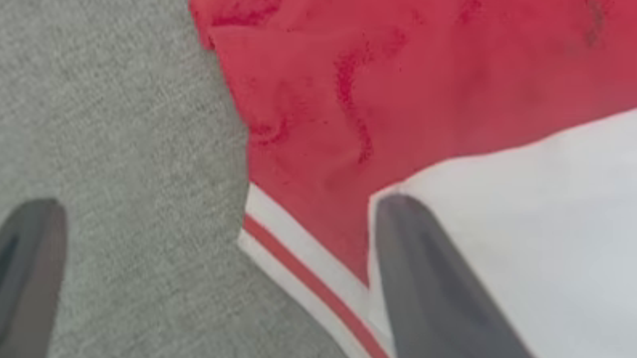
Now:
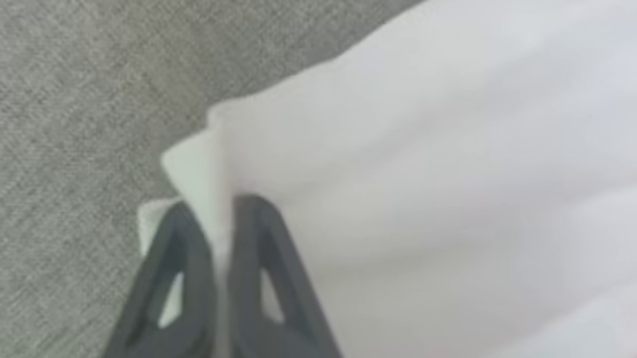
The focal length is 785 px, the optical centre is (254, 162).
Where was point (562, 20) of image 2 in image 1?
out of view
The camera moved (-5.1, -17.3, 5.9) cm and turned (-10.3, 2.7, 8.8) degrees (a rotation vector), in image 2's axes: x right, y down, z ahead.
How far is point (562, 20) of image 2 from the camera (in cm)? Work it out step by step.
In image 1: out of view, so can't triangulate
Depth by eye ≈ 15.4 cm
